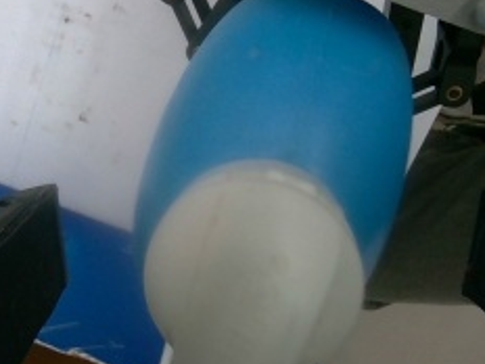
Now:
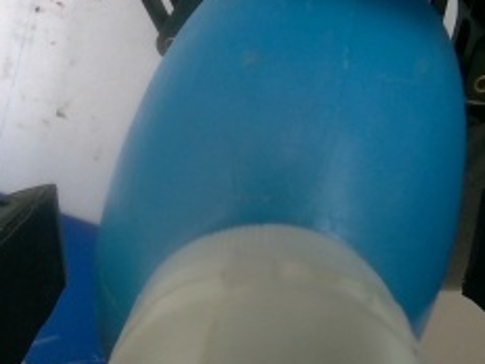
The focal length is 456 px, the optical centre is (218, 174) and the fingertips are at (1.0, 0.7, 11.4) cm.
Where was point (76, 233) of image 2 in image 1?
[93, 235]
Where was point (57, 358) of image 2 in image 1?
[77, 342]
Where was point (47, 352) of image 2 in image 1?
[67, 336]
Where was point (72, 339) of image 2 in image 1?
[89, 327]
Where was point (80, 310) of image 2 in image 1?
[98, 301]
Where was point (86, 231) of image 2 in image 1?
[108, 233]
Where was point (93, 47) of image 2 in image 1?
[116, 56]
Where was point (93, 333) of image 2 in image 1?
[108, 321]
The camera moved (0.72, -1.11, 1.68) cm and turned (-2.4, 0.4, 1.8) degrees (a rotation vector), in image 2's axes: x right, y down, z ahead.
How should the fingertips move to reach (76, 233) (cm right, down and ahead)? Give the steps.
In image 1: (93, 235)
Lens distortion: small
Corrected for the turn = (93, 235) rotated by (2.4, -0.4, -1.8) degrees = (92, 220)
Parallax in x = 92 - 76 = 16 px
Pixels from centre = 92 - 218 = -126 px
Depth = (focal length × move right - pixels from centre × move ahead) / parallax = (456 × 0.72 - (-126) × 1.68) / 16 = (328.32 - (-211.68)) / 16 = 540 / 16 = 33.8 cm
Right of the camera = (x - centre x) × depth / focal length = (76 - 218) × 33.8 / 456 = -10.5 cm
Down from the camera = (y - centre y) × depth / focal length = (233 - 174) × 33.8 / 456 = 4.4 cm
From the fingertips = (right, down, depth) - fingertips = (-10.5, 4.4, 33.8) - (1.0, 0.7, 11.4) = (-11.5, 3.7, 22.4) cm
Between the fingers? no
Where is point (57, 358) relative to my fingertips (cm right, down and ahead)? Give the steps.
In image 1: (77, 342)
Lens distortion: small
Corrected for the turn = (77, 342) rotated by (2.4, -0.4, -1.8) degrees = (81, 325)
Parallax in y = 325 - 358 = -33 px
Pixels from centre = 325 - 174 = 151 px
Depth = (focal length × move down - pixels from centre × move ahead) / parallax = (456 × (-1.11) - 151 × 1.68) / (-33) = (-506.16 - 253.68) / (-33) = -759.84 / (-33) = 23.0 cm
Right of the camera = (x - centre x) × depth / focal length = (57 - 218) × 23.0 / 456 = -8.1 cm
Down from the camera = (y - centre y) × depth / focal length = (358 - 174) × 23.0 / 456 = 9.3 cm
From the fingertips = (right, down, depth) - fingertips = (-8.1, 9.3, 23.0) - (1.0, 0.7, 11.4) = (-9.1, 8.6, 11.6) cm
Between the fingers? no
